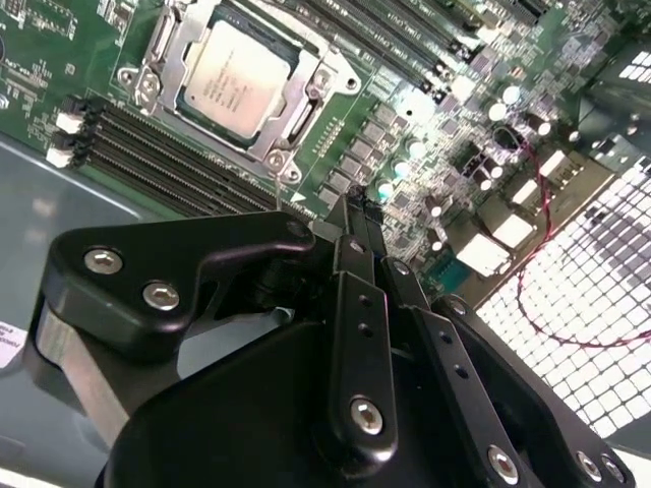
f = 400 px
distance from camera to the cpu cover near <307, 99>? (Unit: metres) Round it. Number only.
0.19
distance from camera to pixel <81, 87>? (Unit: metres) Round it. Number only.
0.20
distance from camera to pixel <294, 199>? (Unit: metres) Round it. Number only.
0.23
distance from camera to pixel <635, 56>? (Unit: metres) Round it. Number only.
0.17
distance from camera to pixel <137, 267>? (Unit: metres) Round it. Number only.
0.07
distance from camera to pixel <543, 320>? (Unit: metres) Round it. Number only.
0.17
